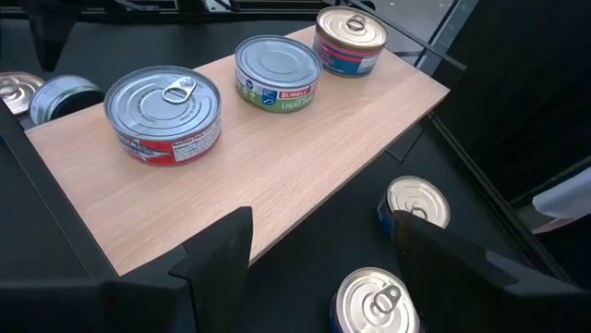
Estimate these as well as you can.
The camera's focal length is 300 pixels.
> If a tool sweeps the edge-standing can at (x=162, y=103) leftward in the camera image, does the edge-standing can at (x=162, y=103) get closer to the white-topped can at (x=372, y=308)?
no
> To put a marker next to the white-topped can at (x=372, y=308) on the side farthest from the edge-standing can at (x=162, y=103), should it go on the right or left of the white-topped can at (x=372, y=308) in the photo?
right
